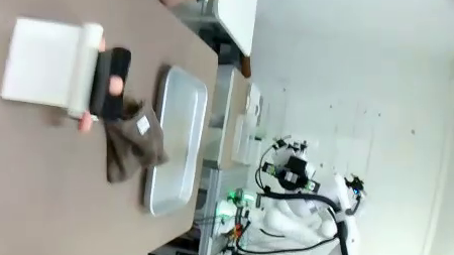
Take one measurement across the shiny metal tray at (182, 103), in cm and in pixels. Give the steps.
Actual span ≈ 36.0 cm
Opposite edges: (165, 213), (186, 73)
Span in the image = sqrt((186 - 165)^2 + (213 - 73)^2) = 142 px
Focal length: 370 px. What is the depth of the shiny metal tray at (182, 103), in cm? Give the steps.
Distance = focal length * actual span / span in the image = 370 * 36.0 / 142 = 93.8 cm
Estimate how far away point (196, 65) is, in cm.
101.6
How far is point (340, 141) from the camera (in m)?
3.464
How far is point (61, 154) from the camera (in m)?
0.540
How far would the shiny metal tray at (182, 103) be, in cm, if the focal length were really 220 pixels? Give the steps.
Distance = focal length * actual span / span in the image = 220 * 36.0 / 142 = 55.8 cm
